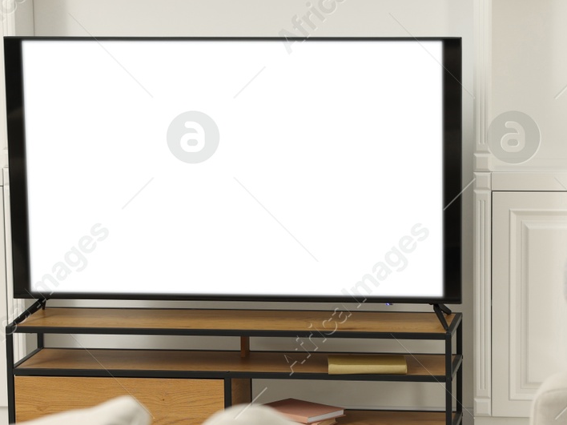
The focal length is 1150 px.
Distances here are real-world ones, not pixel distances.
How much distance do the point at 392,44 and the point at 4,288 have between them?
1.43 meters

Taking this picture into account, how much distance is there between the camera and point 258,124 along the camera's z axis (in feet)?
11.2

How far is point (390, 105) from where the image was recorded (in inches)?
132

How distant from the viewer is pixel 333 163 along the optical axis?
3.40 m

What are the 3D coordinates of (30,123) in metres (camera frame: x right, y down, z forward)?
(-0.75, -0.26, 3.52)

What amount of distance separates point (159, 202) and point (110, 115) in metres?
0.29

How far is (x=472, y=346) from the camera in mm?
3624

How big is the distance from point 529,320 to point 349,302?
55 cm

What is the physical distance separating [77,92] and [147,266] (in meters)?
0.56

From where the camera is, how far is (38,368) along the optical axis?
11.3 feet

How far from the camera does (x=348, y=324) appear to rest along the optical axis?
3417mm

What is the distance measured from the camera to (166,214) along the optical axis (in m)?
3.48

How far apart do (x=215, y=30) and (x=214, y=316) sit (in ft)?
3.04

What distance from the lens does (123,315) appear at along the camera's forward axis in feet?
11.8

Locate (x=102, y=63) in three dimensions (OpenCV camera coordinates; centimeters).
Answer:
(-53, -44, 347)

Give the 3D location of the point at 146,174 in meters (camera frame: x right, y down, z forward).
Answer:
(-0.41, -0.11, 3.48)

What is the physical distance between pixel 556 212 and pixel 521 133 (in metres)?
0.34

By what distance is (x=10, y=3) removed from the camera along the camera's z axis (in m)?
3.65
